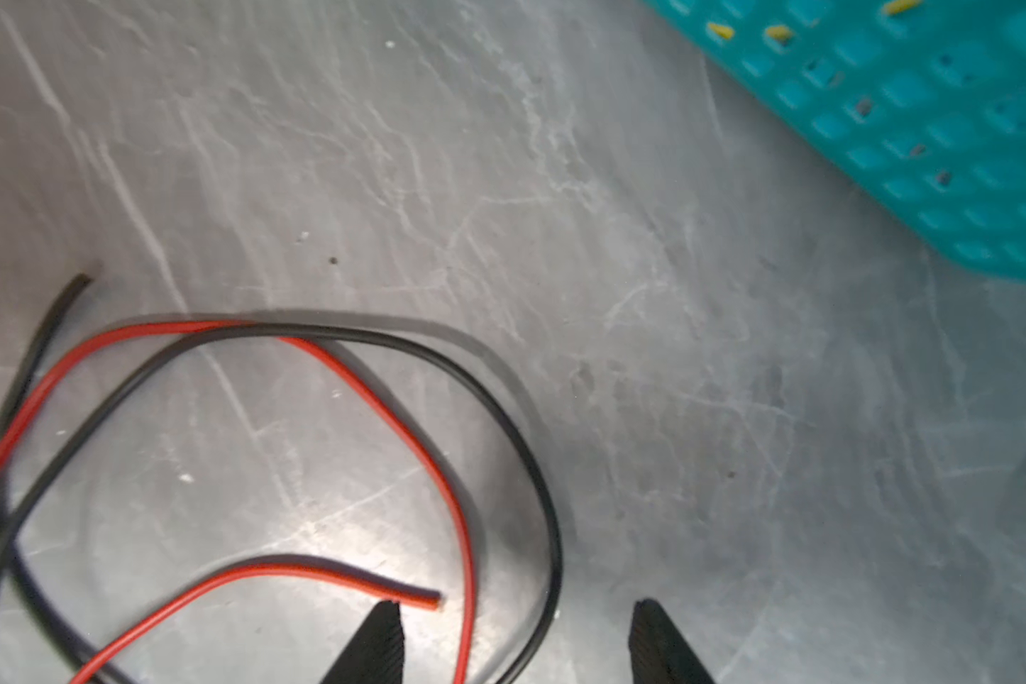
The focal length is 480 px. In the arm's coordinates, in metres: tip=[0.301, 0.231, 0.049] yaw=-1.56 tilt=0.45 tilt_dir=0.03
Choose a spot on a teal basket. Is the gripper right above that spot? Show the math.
Teal basket: pixel (1002, 77)
Going straight down, the gripper lands at: (530, 552)
Error right in the image ≈ 0.067 m
Error up in the image ≈ 0.088 m
Image right, in the arm's axes = (cos(yaw), sin(yaw)) = (cos(-1.56), sin(-1.56)) = (0.011, -1.000)
Image up, in the arm's axes = (-sin(yaw), cos(yaw)) = (1.000, 0.011)
Move = error right × image right + error up × image up = 0.067 × (0.011, -1.000) + 0.088 × (1.000, 0.011) = (0.089, -0.066) m
Goal = tip + move = (0.301, 0.231) + (0.089, -0.066) = (0.390, 0.165) m
Length of the move = √(0.089² + (-0.066)²) = 0.111 m
Lined up (within 0.02 m)? 0.111 ≥ 0.02, so no
